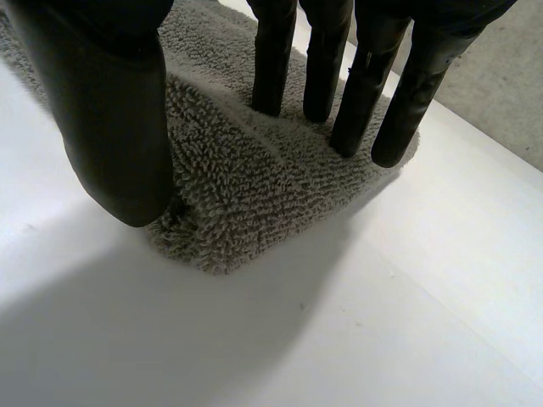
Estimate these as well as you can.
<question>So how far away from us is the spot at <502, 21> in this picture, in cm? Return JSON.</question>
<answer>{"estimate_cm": 53.0}</answer>
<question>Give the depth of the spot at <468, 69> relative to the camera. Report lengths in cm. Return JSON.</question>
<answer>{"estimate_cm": 57.5}</answer>
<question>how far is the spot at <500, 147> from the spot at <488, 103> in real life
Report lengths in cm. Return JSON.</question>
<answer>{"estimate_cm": 8.6}</answer>
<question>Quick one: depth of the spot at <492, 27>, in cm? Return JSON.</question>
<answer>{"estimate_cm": 54.0}</answer>
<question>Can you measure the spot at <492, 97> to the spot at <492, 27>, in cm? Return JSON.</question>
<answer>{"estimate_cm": 11.2}</answer>
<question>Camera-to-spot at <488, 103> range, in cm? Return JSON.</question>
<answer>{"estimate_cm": 57.7}</answer>
